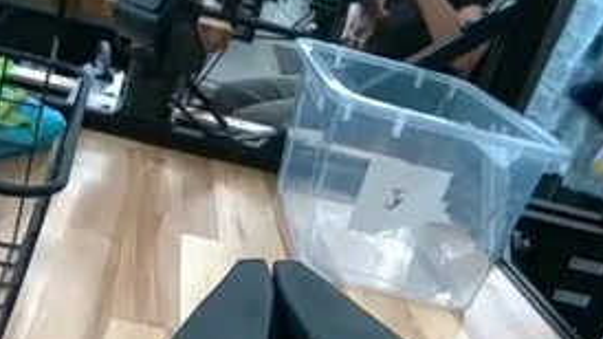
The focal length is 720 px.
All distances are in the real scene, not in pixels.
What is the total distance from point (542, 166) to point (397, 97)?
0.227 m

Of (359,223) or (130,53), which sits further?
(130,53)

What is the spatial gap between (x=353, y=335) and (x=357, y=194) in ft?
1.537

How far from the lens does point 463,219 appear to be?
1.825 ft

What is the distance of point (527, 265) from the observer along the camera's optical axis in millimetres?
866

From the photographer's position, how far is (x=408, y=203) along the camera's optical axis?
0.550m

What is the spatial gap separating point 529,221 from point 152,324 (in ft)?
1.782

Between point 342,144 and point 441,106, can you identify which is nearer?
point 342,144

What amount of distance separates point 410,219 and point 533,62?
33.7 centimetres

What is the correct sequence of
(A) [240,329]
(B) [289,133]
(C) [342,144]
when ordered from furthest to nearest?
(B) [289,133] → (C) [342,144] → (A) [240,329]

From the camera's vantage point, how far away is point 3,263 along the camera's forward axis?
0.432 meters

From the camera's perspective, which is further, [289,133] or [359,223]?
[289,133]

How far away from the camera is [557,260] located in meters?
0.873

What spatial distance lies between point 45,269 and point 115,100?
0.356 meters

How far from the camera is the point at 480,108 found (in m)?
0.658

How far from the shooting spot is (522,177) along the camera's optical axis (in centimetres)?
54.0

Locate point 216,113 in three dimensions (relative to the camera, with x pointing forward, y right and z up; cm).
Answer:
(82.0, -10.0, 6.5)

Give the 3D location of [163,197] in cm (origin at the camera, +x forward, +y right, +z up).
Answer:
(63.2, -12.5, -2.5)

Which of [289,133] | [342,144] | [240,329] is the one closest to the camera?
[240,329]

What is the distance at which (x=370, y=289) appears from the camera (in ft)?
1.896

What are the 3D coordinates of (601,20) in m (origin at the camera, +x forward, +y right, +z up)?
(3.610, 1.422, 0.711)

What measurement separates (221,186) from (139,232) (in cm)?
16.0

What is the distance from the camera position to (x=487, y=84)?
2.645 feet
